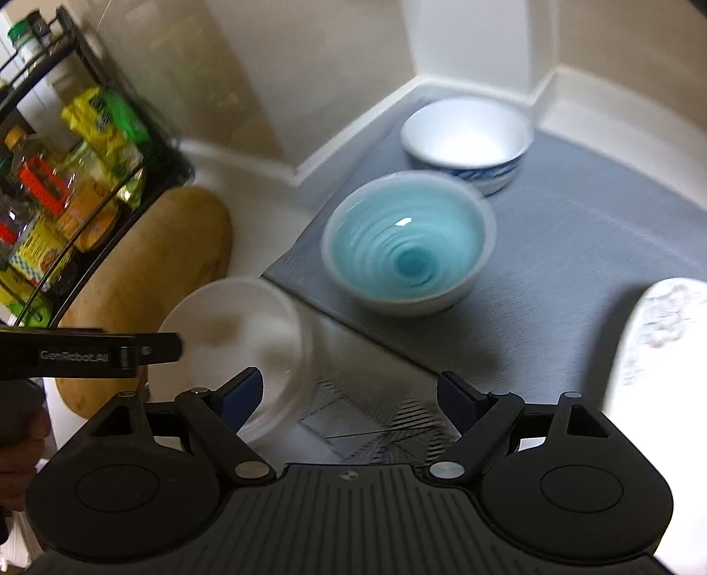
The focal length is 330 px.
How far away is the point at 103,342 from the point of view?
133mm

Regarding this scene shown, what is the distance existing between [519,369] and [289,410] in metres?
0.156

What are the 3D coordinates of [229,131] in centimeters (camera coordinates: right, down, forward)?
(-12.8, -18.1, 30.9)

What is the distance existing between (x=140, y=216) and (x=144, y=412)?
1.571ft

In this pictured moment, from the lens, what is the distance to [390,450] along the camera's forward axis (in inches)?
7.93

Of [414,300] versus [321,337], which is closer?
[414,300]

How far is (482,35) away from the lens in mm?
247

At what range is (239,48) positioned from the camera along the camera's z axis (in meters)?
0.189

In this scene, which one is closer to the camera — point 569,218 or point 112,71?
point 569,218

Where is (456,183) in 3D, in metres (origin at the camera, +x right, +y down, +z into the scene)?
(0.081, -0.087, 0.230)

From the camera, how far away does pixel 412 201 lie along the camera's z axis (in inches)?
10.32

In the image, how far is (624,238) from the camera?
0.719ft

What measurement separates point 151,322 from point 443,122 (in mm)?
365

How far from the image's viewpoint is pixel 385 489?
0.174 ft

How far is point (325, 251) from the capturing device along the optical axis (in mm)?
235

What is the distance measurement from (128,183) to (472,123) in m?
0.488

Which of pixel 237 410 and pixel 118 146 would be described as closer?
pixel 237 410

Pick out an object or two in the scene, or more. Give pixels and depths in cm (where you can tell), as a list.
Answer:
- grey mat [597, 230]: 23.2 cm
- pale blue swirl-glazed bowl [409, 248]: 27.2 cm
- white patterned plate [659, 336]
